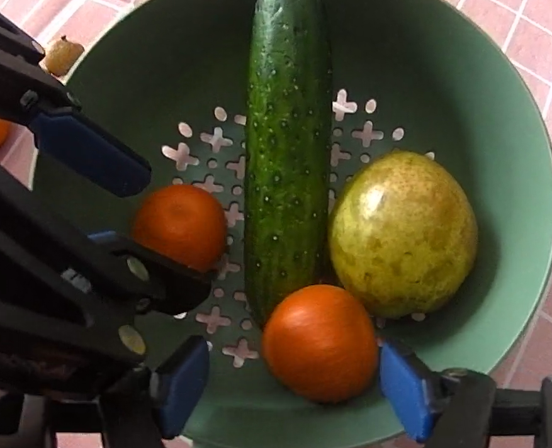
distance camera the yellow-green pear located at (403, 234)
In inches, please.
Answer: About 7 inches.
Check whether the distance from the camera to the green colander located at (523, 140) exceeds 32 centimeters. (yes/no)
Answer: No.
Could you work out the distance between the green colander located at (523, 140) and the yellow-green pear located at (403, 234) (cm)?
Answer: About 6 centimeters.
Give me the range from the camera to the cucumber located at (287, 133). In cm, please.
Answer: About 19 centimeters.
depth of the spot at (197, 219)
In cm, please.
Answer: About 20 centimeters.
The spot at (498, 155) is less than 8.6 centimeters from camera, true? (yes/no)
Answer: No.
